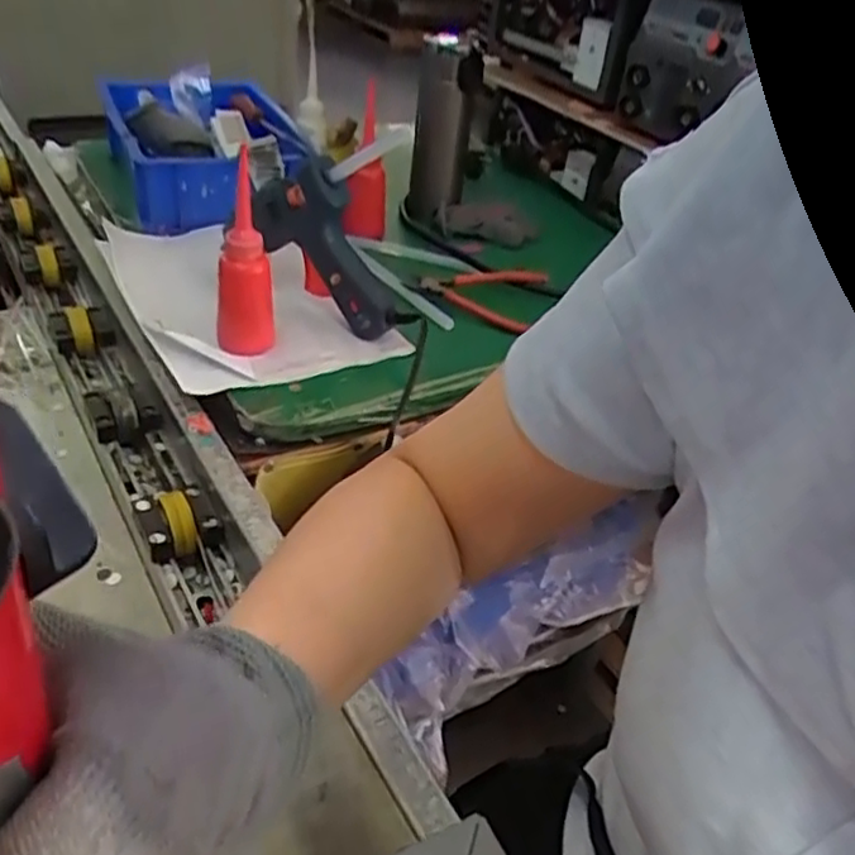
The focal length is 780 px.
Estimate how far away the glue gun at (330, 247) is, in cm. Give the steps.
Edge pixels: (288, 176), (366, 341)
Actual size ~ 15.8 cm
Size in the image = sqrt((366 - 288)**2 + (341 - 176)**2) = 183 px
Depth = focal length * actual size / size in the image = 780 * 15.8 / 183 = 67.3 cm
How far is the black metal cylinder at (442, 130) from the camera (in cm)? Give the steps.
Edge pixels: (448, 34), (429, 225)
Actual size ~ 21.4 cm
Size in the image = sqrt((448 - 429)**2 + (225 - 34)**2) = 192 px
Depth = focal length * actual size / size in the image = 780 * 21.4 / 192 = 86.9 cm
